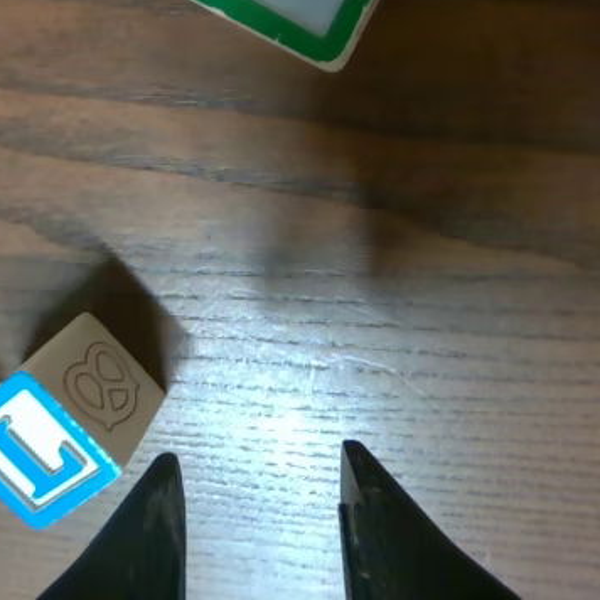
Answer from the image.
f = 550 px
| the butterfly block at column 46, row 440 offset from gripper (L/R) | 4.1 cm left. |
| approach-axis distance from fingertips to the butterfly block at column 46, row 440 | 1.7 cm. |
